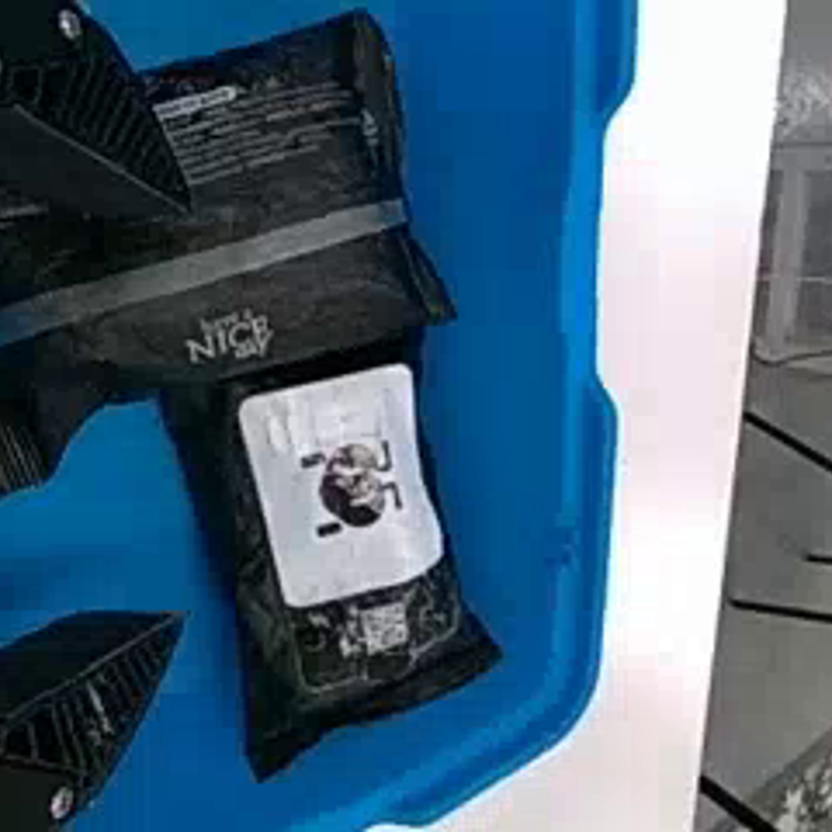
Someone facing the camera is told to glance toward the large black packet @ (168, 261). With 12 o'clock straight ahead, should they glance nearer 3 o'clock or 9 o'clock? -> 3 o'clock
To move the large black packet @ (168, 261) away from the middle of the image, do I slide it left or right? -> left
